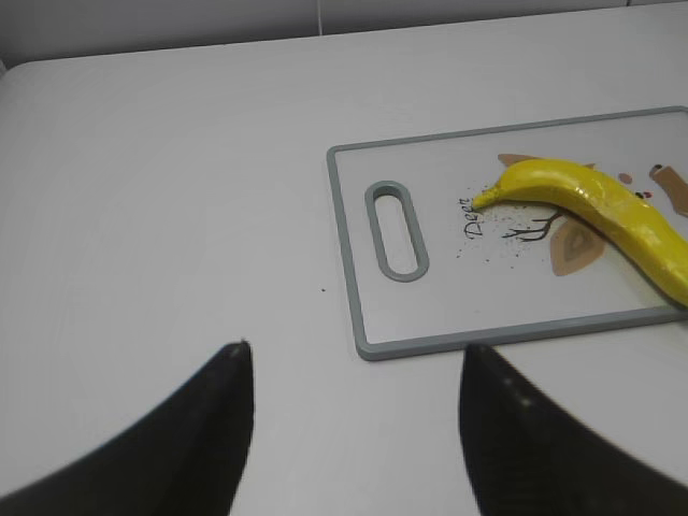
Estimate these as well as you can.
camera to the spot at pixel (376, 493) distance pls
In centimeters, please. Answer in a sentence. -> The range from the camera to the spot at pixel (376, 493) is 31.8 cm.
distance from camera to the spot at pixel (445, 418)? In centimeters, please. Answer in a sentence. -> The estimated depth of the spot at pixel (445, 418) from the camera is 34.5 cm.
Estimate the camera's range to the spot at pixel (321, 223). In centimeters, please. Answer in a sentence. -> The picture puts the spot at pixel (321, 223) at a depth of 46.2 cm.
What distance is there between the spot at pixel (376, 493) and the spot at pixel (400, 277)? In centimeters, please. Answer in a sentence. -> The actual distance between the spot at pixel (376, 493) and the spot at pixel (400, 277) is close to 15.7 cm.
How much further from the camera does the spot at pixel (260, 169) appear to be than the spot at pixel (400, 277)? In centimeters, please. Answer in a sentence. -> The depth of the spot at pixel (260, 169) minus the depth of the spot at pixel (400, 277) comes out to 10.0 cm.
